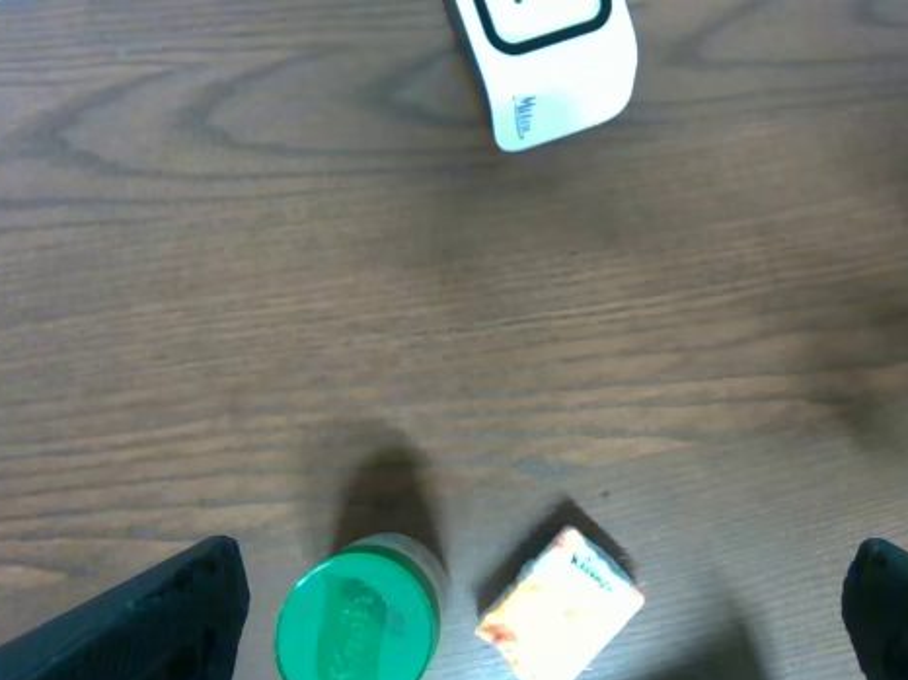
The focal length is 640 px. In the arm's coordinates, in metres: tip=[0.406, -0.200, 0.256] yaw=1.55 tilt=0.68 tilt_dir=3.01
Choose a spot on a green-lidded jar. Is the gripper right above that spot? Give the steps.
Green-lidded jar: pixel (365, 604)
Going straight down, the gripper lands at: (495, 515)
Error right in the picture ≈ -0.055 m
Error up in the picture ≈ -0.033 m
Picture right, in the arm's axes = (cos(yaw), sin(yaw)) = (cos(1.55), sin(1.55)) = (0.021, 1.000)
Picture up, in the arm's axes = (-sin(yaw), cos(yaw)) = (-1.000, 0.021)
Move = error right · picture right + error up · picture up = -0.055 · (0.021, 1.000) + (-0.033) · (-1.000, 0.021) = (0.032, -0.056) m
Goal = tip + move = (0.406, -0.200) + (0.032, -0.056) = (0.438, -0.256) m
Distance to move = √(0.032² + (-0.056)²) = 0.064 m
Lined up (within 0.02 m)? 0.064 ≥ 0.02, so no
